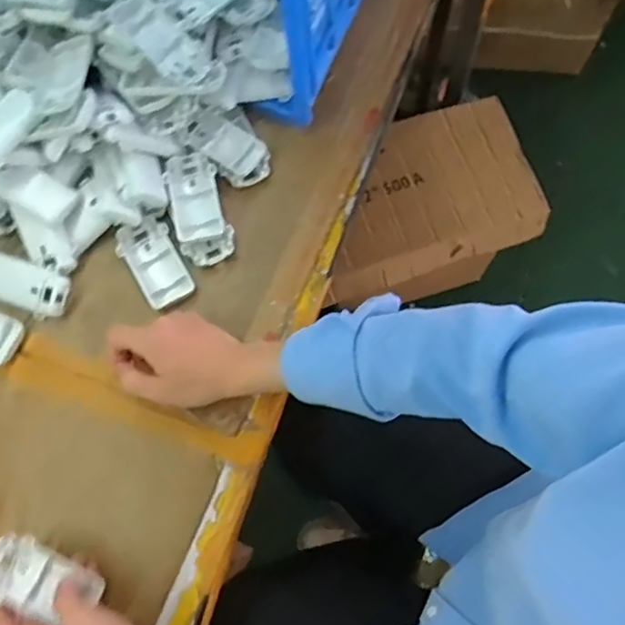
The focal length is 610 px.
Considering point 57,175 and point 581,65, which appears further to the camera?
point 581,65

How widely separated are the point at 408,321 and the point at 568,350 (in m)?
0.125

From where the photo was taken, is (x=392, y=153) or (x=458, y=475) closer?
(x=458, y=475)

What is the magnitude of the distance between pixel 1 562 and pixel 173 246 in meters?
0.308

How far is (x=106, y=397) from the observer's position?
0.576m

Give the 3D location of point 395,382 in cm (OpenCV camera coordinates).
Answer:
(6.2, 5.2, 45.3)

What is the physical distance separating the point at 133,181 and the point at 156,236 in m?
0.056

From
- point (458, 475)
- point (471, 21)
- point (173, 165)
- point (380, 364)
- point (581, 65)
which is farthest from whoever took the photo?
point (581, 65)

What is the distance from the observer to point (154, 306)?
59.4 centimetres

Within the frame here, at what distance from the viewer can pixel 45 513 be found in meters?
0.553

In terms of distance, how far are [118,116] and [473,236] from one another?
2.268 ft

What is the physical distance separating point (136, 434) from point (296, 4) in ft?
1.286

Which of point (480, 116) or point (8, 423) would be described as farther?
point (480, 116)

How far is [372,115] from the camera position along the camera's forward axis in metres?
0.638

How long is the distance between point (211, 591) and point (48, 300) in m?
0.304

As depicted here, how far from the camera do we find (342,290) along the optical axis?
3.546ft

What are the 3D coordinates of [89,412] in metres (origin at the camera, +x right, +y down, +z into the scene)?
(-0.206, 0.093, 0.574)

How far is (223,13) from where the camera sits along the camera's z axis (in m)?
0.592

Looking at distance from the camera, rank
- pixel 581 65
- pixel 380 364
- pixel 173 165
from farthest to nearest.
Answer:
1. pixel 581 65
2. pixel 173 165
3. pixel 380 364

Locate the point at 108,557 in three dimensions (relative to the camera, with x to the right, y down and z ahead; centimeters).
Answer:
(-18.1, 21.8, 54.8)

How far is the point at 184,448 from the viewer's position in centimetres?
56.1

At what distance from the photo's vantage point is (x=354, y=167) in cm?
63.4

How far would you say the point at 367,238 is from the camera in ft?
3.561
